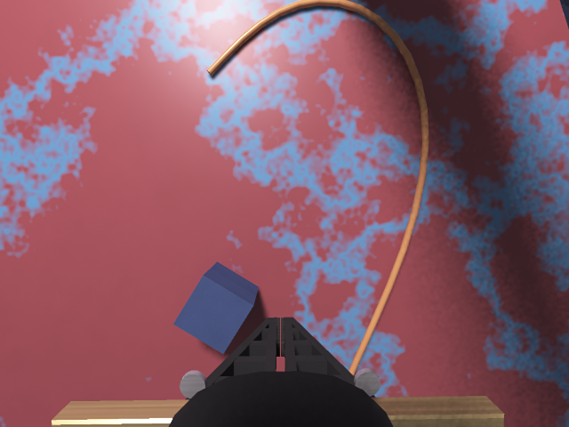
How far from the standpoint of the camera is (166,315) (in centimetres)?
19.4

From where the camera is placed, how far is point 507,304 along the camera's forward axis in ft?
0.639

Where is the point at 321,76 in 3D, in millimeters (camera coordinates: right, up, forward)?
(24, 91, 186)

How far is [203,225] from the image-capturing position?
0.191 metres

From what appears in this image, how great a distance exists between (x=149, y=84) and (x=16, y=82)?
0.289 feet

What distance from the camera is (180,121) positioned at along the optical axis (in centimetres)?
18.7

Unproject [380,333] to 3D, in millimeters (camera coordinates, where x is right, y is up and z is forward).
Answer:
(67, -84, 196)

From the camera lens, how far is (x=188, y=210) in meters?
0.190

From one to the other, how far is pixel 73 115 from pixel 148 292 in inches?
5.07

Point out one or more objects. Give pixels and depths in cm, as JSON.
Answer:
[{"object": "cube", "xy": [218, 307], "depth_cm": 16.0}]

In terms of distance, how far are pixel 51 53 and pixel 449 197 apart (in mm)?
282

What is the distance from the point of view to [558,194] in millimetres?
191

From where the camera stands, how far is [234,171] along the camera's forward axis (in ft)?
0.620

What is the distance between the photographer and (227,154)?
0.618 ft

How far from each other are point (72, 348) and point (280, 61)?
0.243m
